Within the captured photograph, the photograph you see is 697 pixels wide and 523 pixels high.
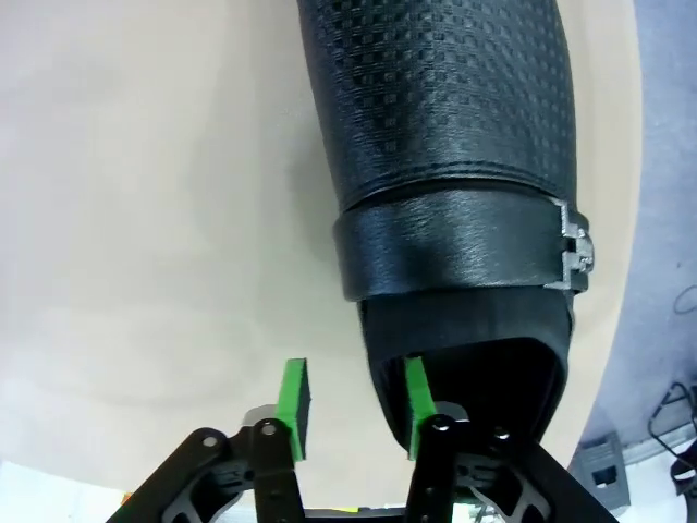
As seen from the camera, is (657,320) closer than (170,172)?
No

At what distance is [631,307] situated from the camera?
4.304 feet

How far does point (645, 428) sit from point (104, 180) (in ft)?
9.508

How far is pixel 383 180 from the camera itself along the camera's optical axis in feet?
0.331

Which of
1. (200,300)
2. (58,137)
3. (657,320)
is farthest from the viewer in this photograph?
(657,320)

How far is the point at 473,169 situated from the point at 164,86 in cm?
13.2

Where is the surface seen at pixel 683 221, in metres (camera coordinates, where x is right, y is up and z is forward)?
(1.221, 0.176, 1.062)

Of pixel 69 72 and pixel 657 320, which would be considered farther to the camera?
pixel 657 320

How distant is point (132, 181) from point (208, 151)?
0.153 ft

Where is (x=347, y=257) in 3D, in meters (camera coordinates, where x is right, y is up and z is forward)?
(0.000, 0.003, 0.111)

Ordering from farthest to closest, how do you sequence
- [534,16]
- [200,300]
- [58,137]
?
[200,300] → [58,137] → [534,16]

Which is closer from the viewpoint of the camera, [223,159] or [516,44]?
[516,44]

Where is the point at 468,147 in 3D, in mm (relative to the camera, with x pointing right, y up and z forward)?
(31, 32, 97)

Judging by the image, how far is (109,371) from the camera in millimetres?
275

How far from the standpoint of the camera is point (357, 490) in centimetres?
37.6

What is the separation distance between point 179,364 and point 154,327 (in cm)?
3.7

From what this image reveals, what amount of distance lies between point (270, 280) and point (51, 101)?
153mm

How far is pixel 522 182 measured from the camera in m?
0.098

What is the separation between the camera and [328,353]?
0.240 m

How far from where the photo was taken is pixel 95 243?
19.7 cm

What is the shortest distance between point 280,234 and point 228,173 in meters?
0.039

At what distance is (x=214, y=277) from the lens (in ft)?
0.682

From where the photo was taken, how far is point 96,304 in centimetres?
22.8
